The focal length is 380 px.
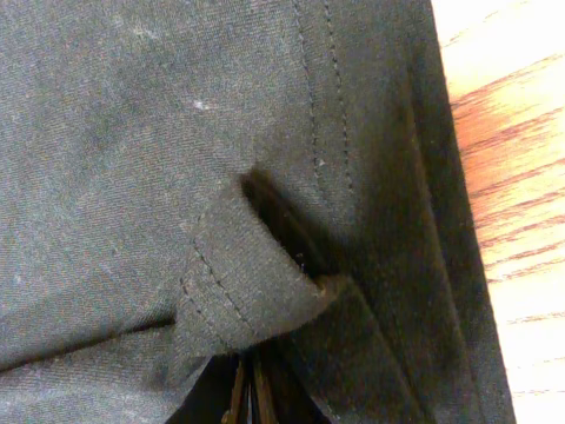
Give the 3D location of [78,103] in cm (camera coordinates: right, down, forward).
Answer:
(-5.0, -2.6, 8.8)

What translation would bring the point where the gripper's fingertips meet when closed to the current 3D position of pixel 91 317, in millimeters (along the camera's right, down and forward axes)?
(-45, -5, 8)

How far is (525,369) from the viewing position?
8.7cm

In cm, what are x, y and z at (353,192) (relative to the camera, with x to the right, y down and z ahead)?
(1.5, -0.4, 8.1)

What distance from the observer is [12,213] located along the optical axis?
0.326 feet

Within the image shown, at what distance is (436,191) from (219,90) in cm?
5.0

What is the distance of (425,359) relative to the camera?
0.089 meters

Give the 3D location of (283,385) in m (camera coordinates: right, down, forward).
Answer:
(0.000, 0.029, 0.065)

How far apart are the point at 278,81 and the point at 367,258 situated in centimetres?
4.2

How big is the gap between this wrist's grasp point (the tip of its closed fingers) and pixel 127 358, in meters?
0.034

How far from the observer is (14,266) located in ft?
0.337

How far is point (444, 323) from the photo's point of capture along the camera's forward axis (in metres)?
0.086

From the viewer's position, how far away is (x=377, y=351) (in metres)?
0.089

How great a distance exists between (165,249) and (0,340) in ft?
0.228

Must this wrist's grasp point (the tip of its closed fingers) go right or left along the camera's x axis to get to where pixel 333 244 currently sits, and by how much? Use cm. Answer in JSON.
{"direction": "right", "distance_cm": 2.0}

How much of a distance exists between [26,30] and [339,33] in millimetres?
75

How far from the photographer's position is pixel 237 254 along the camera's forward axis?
8.4cm

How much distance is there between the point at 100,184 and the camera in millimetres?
92

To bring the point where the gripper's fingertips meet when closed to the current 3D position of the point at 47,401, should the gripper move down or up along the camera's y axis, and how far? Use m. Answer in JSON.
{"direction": "down", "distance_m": 0.024}

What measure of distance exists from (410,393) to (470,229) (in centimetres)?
4.0

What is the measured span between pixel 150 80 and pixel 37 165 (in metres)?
0.040

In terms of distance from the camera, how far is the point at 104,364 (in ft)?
0.335
